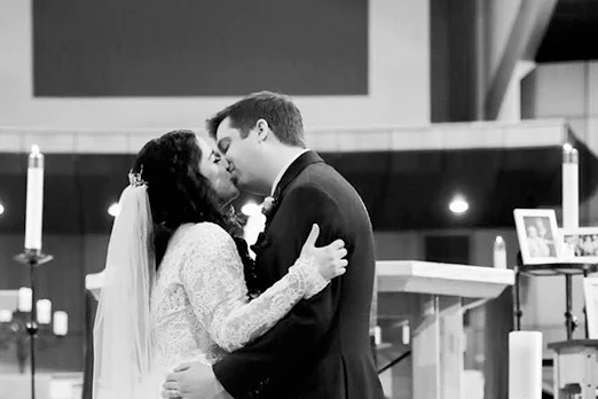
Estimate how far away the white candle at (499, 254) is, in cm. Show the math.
Endpoints: (500, 235), (500, 269)
Real span ≈ 15.7 cm
Span in the image = 269 − 235 = 34 px
Focal length ≈ 1290 px
Depth = focal length × real span / span in the image = 1290 × 15.7 / 34 = 595.7 cm
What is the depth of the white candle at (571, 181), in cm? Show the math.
Endpoints: (571, 143), (570, 232)
Real span ≈ 33.8 cm
Span in the image = √((571 − 570)² + (232 − 143)²) = 89 px
Depth = focal length × real span / span in the image = 1290 × 33.8 / 89 = 489.9 cm
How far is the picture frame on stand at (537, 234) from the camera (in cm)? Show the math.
Endpoints: (537, 209), (537, 265)
Real span ≈ 20.6 cm
Span in the image = 265 − 209 = 56 px
Depth = focal length × real span / span in the image = 1290 × 20.6 / 56 = 474.5 cm
